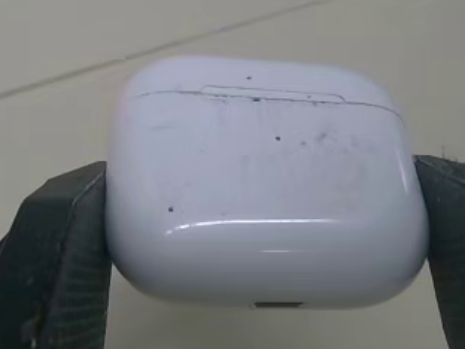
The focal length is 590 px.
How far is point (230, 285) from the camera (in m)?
0.083
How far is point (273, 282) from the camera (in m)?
0.083
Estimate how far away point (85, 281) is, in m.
0.077
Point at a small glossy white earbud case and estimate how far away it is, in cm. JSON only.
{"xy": [266, 184], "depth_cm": 8.6}
